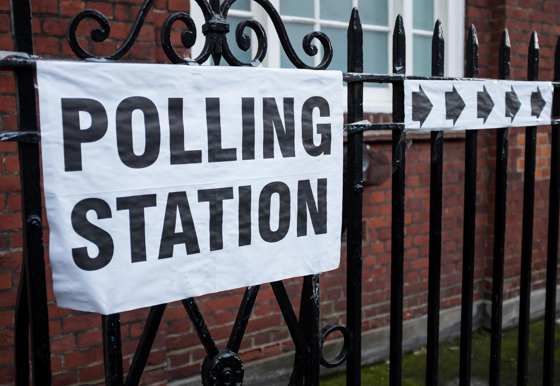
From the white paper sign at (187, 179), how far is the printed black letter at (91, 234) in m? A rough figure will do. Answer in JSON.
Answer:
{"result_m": 0.3}
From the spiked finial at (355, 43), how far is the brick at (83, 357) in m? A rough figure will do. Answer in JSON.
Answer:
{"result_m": 2.0}
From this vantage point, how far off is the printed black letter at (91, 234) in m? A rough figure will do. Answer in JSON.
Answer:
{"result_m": 2.1}
